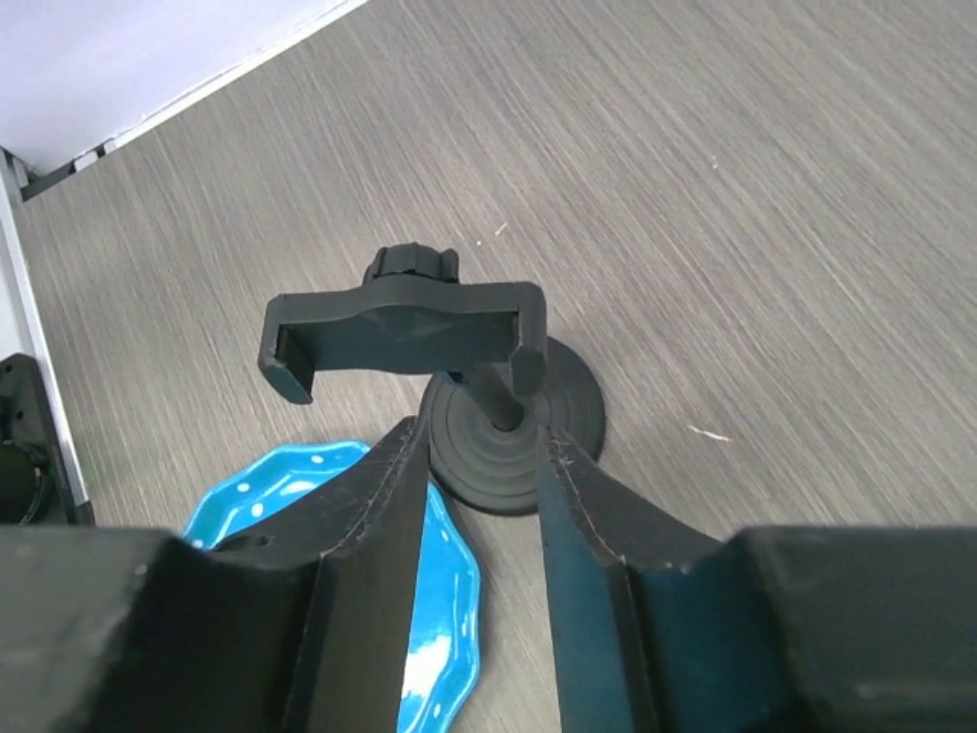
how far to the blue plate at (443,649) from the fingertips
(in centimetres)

22.2 cm

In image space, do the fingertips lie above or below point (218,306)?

below

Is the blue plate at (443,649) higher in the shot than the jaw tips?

no

